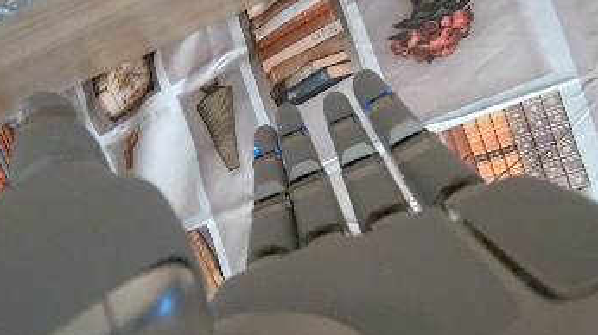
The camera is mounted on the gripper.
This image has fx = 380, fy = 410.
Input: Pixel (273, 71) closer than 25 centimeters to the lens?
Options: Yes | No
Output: No
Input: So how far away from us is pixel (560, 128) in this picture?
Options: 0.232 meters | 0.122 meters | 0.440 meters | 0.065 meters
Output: 0.440 meters
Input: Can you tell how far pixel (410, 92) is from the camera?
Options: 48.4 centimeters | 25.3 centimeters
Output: 48.4 centimeters
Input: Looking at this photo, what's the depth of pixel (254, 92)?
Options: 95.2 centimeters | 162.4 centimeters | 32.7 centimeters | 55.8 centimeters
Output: 55.8 centimeters
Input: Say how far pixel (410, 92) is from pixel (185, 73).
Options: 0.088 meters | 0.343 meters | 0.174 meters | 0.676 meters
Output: 0.343 meters
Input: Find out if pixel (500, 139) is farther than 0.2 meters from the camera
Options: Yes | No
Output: Yes
